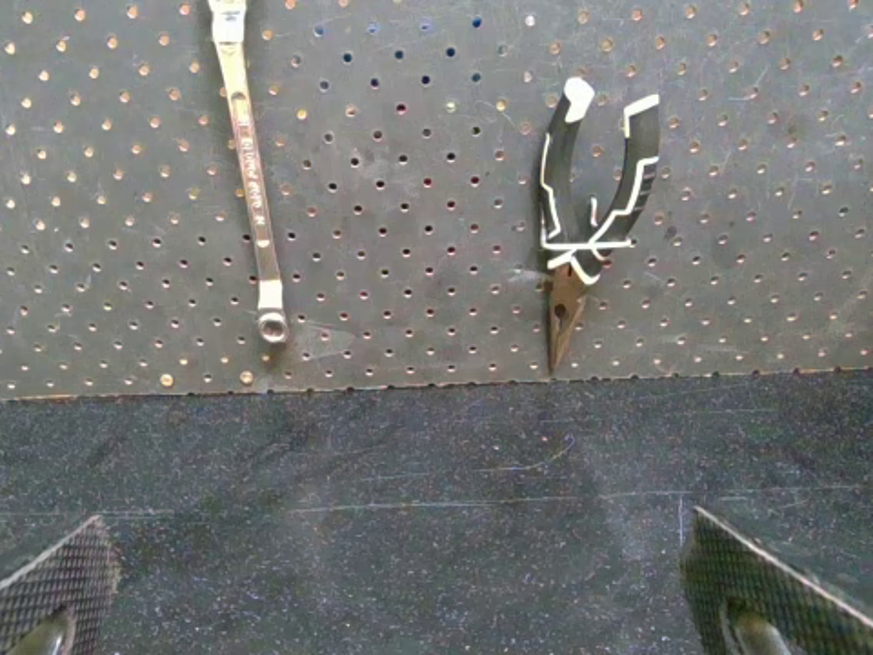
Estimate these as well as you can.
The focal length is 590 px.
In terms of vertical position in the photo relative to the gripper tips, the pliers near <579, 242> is further up.
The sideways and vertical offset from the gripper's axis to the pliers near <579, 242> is 9.1 centimetres right and 2.7 centimetres down.
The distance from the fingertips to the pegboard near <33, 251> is 32.7 centimetres.
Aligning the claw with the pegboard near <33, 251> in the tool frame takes 21.9 centimetres left and 3.8 centimetres down.
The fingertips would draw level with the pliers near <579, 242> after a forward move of 24.4 centimetres.
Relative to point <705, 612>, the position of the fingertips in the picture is higher.
